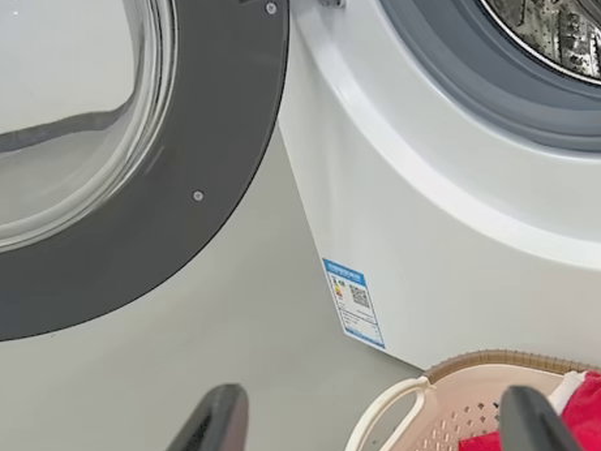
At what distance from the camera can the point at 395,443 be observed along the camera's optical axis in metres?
0.489

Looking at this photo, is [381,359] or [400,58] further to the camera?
[381,359]

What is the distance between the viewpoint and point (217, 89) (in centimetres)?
52.9

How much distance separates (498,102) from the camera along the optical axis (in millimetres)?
477

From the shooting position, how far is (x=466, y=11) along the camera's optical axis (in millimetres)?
534

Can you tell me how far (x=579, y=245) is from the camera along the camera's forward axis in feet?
1.532

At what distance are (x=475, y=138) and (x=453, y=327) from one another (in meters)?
0.197

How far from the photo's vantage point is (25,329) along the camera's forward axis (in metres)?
0.539

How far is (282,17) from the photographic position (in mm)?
534

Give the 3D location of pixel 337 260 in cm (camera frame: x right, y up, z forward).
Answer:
(3.8, -3.9, 71.3)

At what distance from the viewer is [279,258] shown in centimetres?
106.0

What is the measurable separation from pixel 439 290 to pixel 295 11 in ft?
0.881

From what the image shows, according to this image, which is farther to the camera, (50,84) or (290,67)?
(290,67)

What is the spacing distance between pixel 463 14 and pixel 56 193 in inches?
13.44

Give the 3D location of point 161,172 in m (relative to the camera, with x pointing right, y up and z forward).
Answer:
(-0.110, 0.039, 0.532)

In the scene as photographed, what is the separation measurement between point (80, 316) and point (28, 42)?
212 mm

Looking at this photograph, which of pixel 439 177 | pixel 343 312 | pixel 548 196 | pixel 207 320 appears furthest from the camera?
pixel 207 320

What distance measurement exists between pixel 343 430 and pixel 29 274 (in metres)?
0.362

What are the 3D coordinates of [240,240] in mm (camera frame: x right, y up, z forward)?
(-106, -30, 1142)

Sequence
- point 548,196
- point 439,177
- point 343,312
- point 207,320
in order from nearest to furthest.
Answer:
point 548,196, point 439,177, point 343,312, point 207,320

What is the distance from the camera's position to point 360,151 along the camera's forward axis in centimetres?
58.9

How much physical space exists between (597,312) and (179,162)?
0.344 meters
